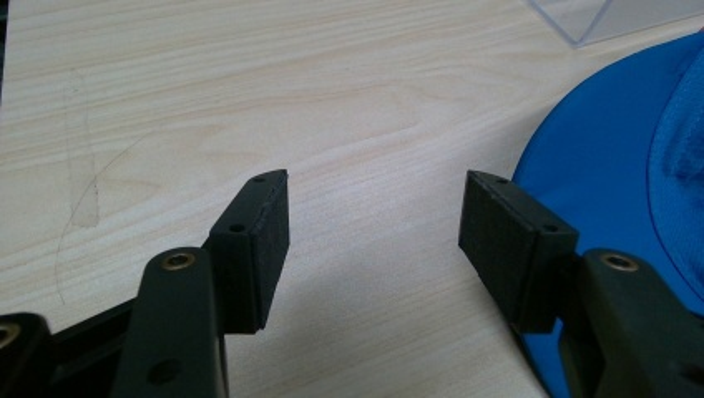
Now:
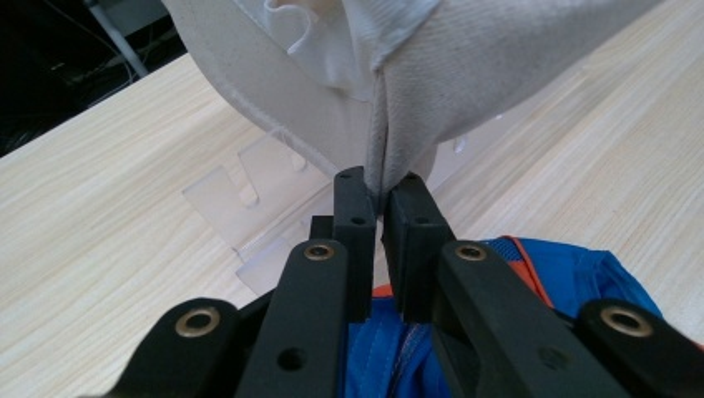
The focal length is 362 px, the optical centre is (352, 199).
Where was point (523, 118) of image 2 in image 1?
out of view
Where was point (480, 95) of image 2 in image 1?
out of view
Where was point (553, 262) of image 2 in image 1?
out of view
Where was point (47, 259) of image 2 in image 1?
out of view
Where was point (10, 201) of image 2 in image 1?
out of view
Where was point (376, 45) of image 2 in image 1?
out of view
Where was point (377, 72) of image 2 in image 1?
out of view
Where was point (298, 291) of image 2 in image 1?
on the gripper
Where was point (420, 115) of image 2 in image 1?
out of view
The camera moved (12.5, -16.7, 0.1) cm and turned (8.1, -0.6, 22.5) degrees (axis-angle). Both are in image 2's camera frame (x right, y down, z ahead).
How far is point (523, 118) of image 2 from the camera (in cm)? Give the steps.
Same point in image 1: out of view, so can't triangulate
Depth by eye ≈ 26.8 cm
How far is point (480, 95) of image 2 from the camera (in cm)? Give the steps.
Same point in image 1: out of view, so can't triangulate
Depth by eye ≈ 9.4 cm
